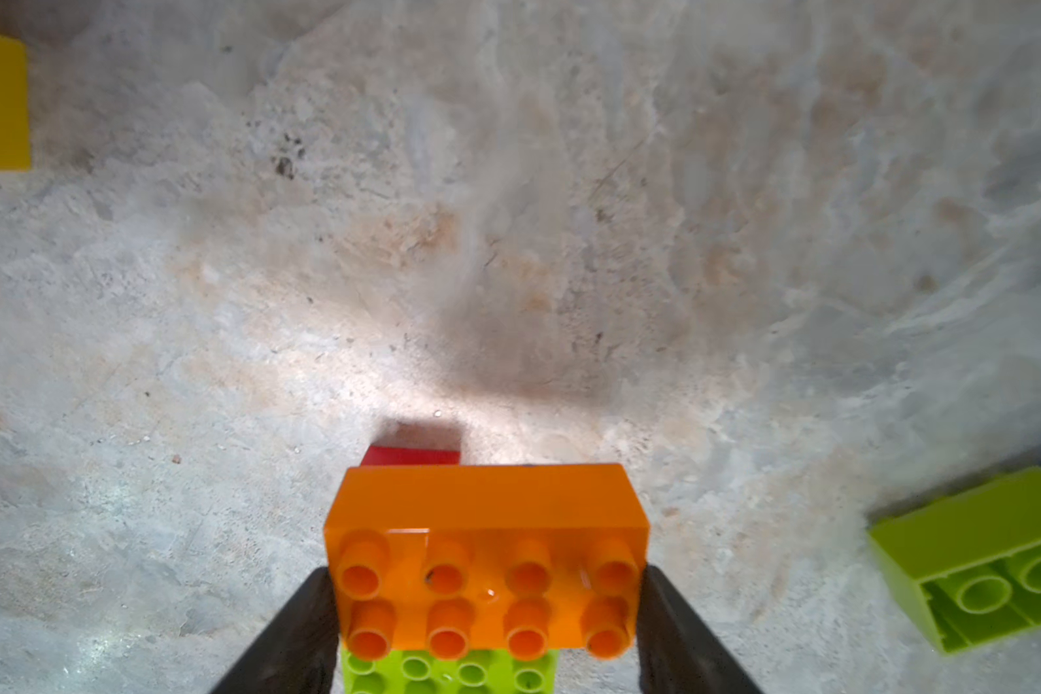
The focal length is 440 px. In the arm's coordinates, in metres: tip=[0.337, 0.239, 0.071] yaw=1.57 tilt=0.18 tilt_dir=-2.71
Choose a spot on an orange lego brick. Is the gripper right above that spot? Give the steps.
Orange lego brick: at (473, 558)
Going straight down, the gripper lands at: (480, 586)
Gap right in the picture ≈ -0.001 m
Gap up in the picture ≈ 0.012 m
Picture right, in the arm's axes = (cos(yaw), sin(yaw)) = (cos(1.57), sin(1.57)) = (0.001, 1.000)
Picture up, in the arm's axes = (-sin(yaw), cos(yaw)) = (-1.000, 0.001)
Move = gap right * picture right + gap up * picture up = -0.001 * (0.001, 1.000) + 0.012 * (-1.000, 0.001) = (-0.012, -0.001) m
Target = tip + move = (0.337, 0.239) + (-0.012, -0.001) = (0.325, 0.238) m
Length of the move = sqrt((-0.012)^2 + (-0.001)^2) = 0.012 m
Lined up (within 0.02 m)? 0.012 < 0.02, so yes
